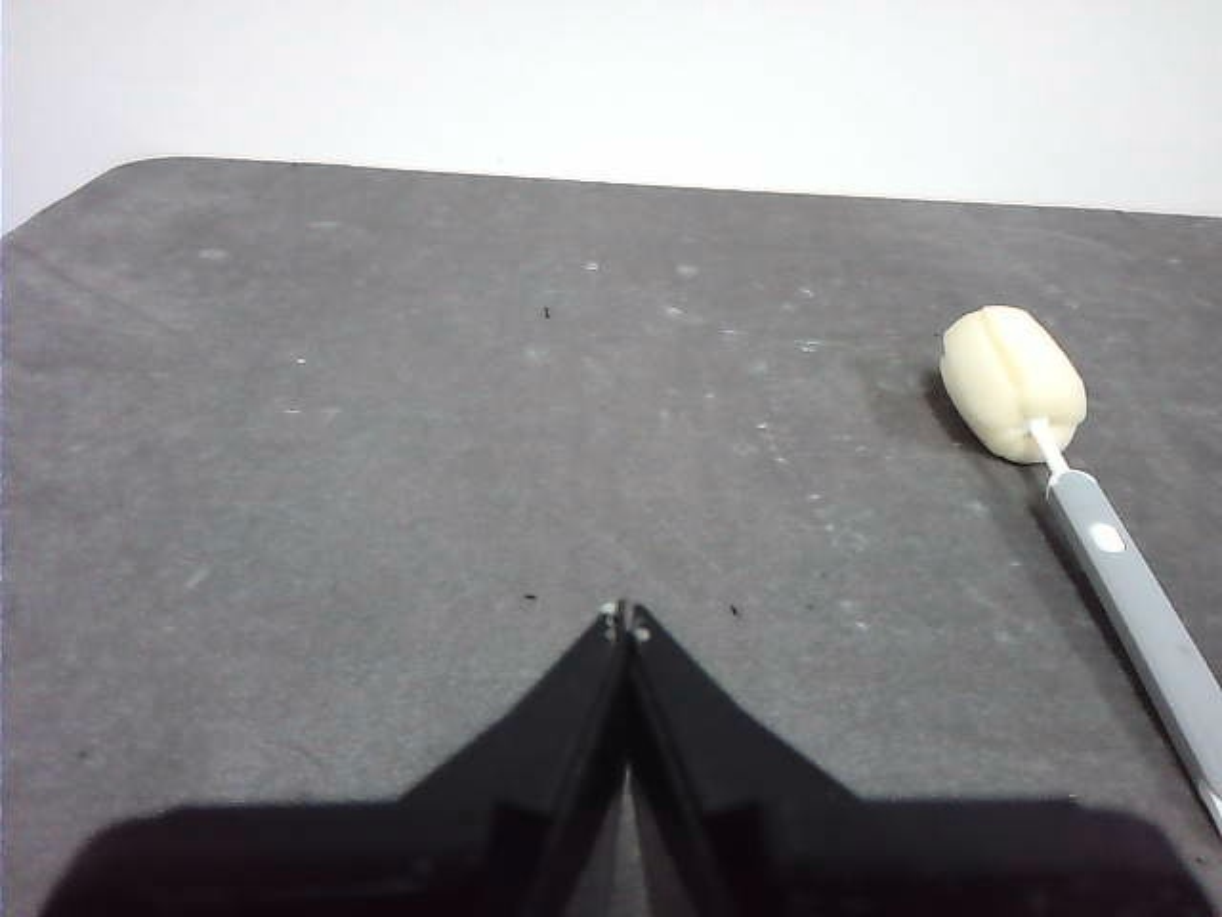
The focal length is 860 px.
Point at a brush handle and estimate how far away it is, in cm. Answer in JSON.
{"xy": [1180, 686], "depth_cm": 27.3}
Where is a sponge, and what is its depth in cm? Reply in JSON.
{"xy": [1007, 377], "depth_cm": 39.3}
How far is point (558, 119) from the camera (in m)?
0.698
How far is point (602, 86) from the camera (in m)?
0.687
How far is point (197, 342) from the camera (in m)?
0.440
